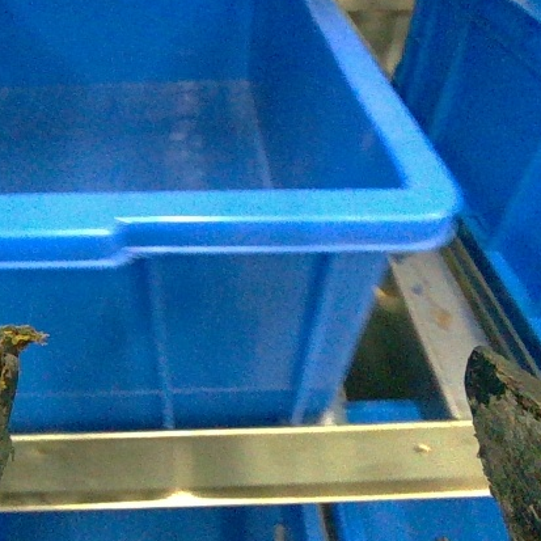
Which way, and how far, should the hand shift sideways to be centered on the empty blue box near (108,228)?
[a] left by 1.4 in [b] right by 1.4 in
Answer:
[a]
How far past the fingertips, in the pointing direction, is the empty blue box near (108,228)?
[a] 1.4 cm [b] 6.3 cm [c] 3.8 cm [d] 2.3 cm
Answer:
[b]
